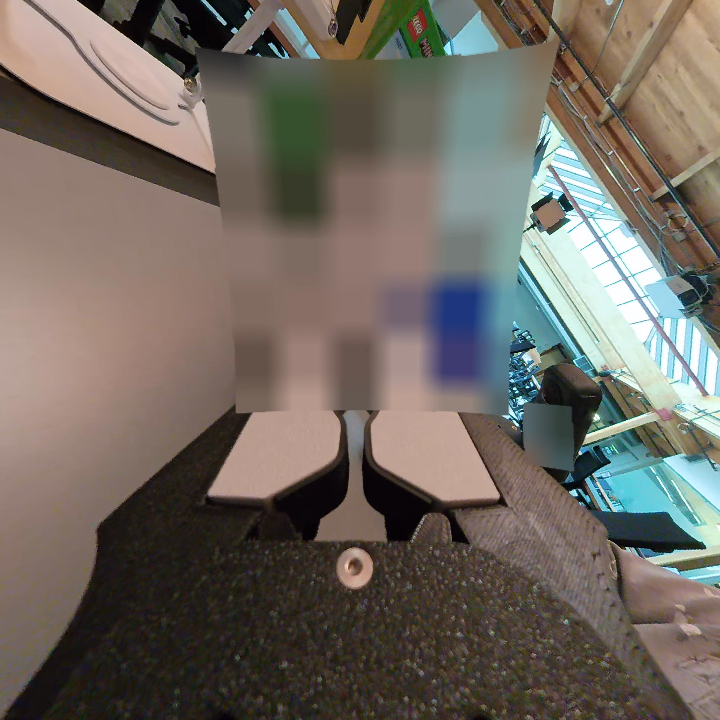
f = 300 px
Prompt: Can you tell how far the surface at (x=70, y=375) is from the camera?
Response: about 0.13m

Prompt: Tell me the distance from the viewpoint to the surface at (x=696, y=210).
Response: about 3.82m

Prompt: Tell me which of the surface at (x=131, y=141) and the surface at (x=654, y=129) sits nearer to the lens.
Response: the surface at (x=131, y=141)

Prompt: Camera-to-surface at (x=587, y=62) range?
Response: about 4.03m

